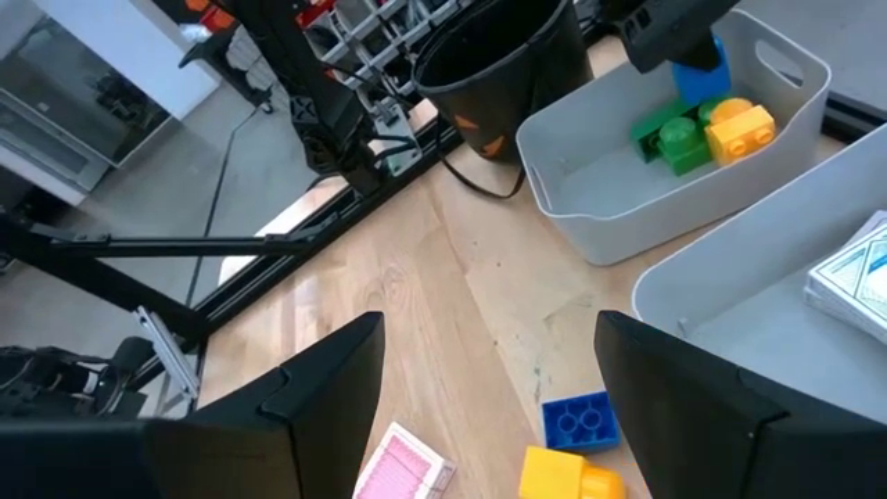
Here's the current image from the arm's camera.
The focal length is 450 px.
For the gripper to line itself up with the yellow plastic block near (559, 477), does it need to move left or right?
Right

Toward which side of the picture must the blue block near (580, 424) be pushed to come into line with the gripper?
Left

